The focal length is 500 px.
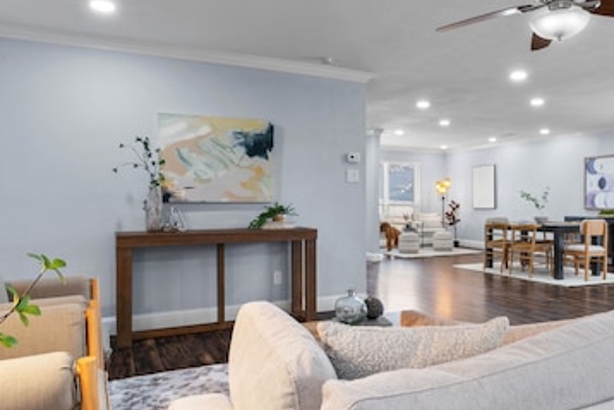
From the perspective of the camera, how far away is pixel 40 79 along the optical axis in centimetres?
411

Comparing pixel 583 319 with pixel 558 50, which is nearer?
pixel 583 319

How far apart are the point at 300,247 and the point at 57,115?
2.23 meters

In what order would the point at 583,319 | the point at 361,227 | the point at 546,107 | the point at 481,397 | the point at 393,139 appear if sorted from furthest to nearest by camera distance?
the point at 393,139 > the point at 546,107 > the point at 361,227 > the point at 583,319 > the point at 481,397

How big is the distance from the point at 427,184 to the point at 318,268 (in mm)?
8209

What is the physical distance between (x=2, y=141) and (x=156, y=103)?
44.8 inches

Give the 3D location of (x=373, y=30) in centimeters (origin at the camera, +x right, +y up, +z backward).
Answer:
(51, 132, -376)

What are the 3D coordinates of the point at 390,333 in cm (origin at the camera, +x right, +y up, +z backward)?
(20, -30, -117)

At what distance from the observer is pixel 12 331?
2.10 m

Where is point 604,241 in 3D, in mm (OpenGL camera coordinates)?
(4311, -520, -6864)

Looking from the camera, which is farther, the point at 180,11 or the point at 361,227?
the point at 361,227

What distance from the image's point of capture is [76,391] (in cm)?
155

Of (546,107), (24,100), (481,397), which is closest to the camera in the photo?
(481,397)

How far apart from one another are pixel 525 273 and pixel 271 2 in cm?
578

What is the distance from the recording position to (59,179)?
13.7 feet

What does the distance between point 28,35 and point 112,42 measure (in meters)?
0.57

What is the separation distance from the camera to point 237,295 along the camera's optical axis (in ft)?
15.3

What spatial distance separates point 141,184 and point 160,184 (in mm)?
159

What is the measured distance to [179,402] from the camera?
1444 millimetres

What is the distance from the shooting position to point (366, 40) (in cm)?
401

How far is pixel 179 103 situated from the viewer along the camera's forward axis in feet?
14.6

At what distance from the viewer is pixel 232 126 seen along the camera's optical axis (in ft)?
15.0

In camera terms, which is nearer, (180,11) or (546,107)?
(180,11)
